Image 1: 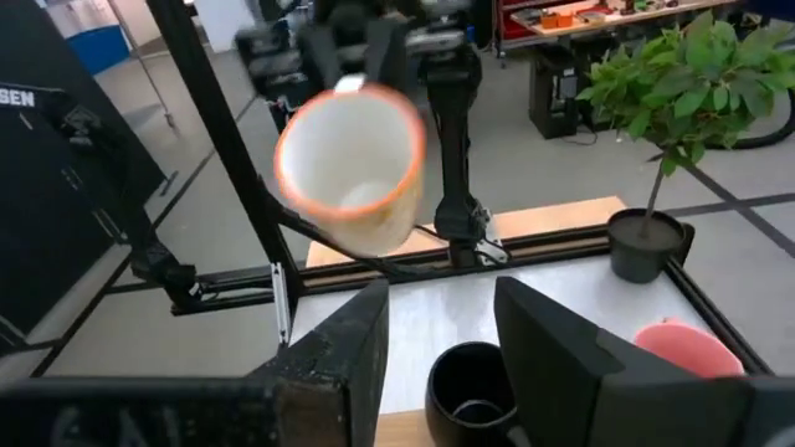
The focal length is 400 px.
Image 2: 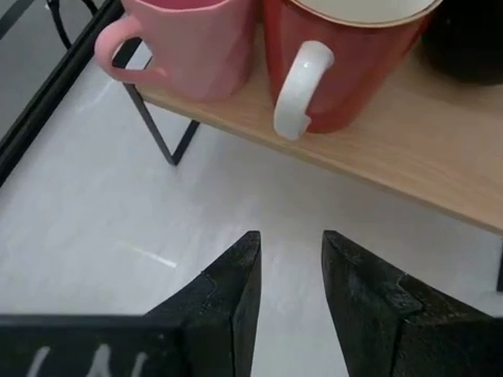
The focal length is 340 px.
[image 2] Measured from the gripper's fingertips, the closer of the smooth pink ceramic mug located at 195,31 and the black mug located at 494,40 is the smooth pink ceramic mug.
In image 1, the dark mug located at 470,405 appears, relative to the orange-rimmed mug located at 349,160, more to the right.
